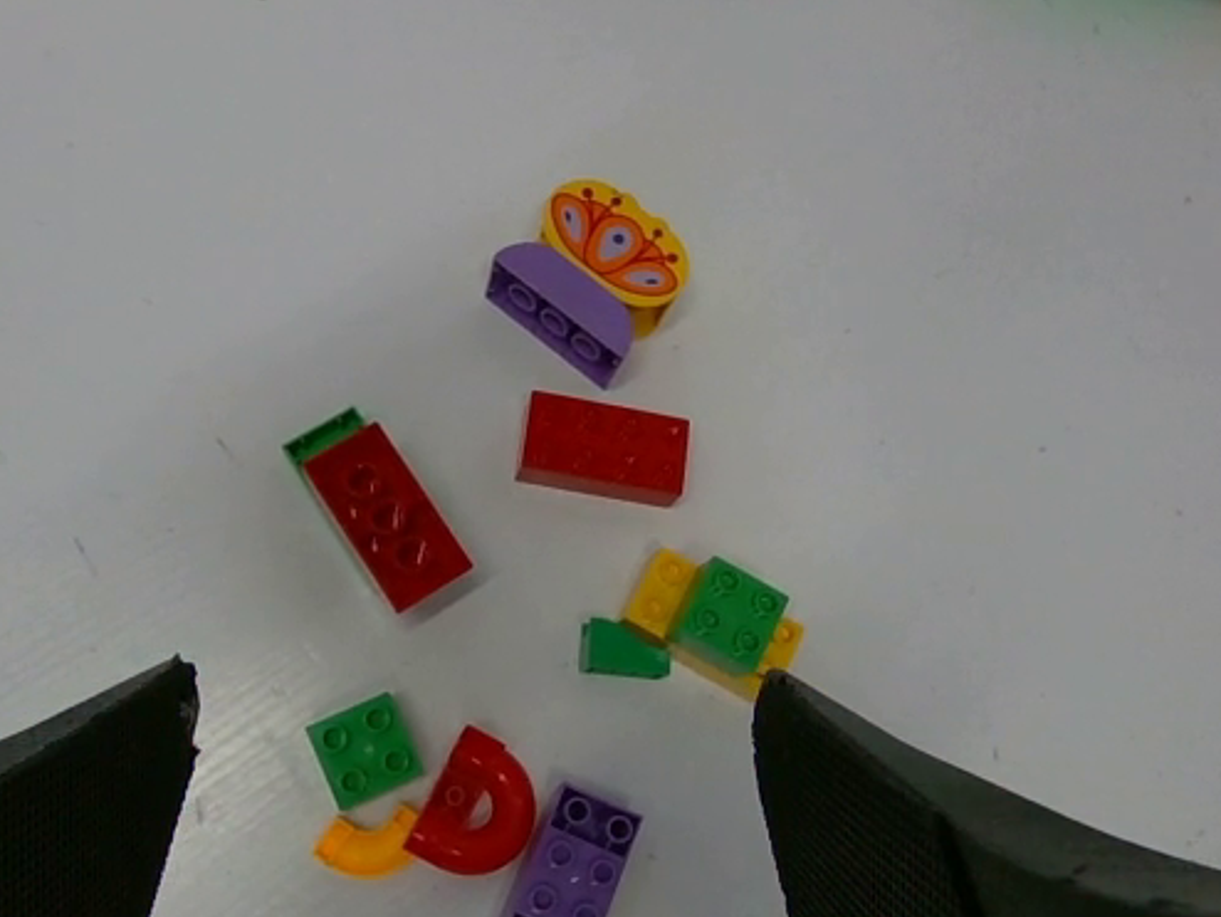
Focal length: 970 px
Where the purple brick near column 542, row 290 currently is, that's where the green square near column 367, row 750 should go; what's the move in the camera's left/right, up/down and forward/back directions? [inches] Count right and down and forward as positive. 2.5, -6.7, 1.3
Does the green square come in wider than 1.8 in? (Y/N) N
